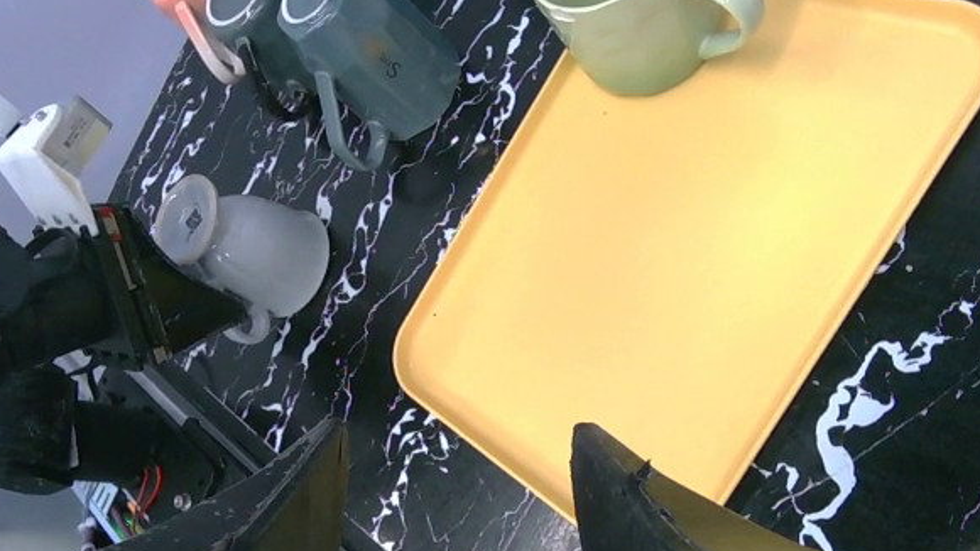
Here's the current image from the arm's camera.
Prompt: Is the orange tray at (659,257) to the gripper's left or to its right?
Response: Right

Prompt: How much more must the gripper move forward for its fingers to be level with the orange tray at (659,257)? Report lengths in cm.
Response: 18.9 centimetres

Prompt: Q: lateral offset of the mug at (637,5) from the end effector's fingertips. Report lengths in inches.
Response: 3.3 inches right

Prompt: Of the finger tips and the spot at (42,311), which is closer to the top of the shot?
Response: The spot at (42,311)

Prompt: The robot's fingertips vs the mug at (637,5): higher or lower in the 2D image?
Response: Lower

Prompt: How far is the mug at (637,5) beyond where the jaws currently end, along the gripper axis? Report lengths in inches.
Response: 9.5 inches

